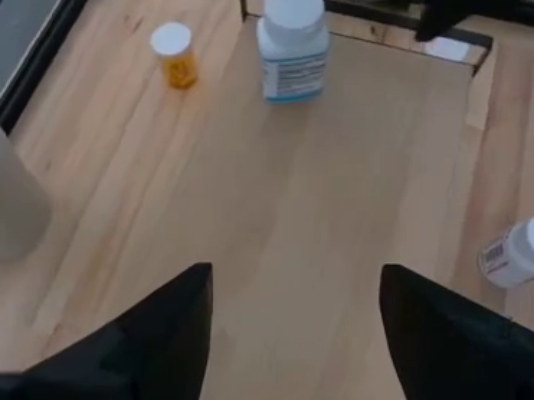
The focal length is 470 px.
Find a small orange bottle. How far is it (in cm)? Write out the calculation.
Pixel: (170, 38)
Opposite edges: (165, 25), (191, 85)
Apparent span = √((191 - 165)² + (85 - 25)²) = 65 px
Actual span ≈ 7.1 cm
Depth = focal length × actual span / apparent span = 470 × 7.1 / 65 = 51.3 cm
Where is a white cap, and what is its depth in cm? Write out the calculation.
Pixel: (292, 15)
Opposite edges: (264, 13), (323, 13)
Apparent span = 323 - 264 = 59 px
Actual span ≈ 3.9 cm
Depth = focal length × actual span / apparent span = 470 × 3.9 / 59 = 31.1 cm
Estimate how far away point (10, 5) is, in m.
1.837
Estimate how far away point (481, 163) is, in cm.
51.2
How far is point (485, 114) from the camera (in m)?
0.534
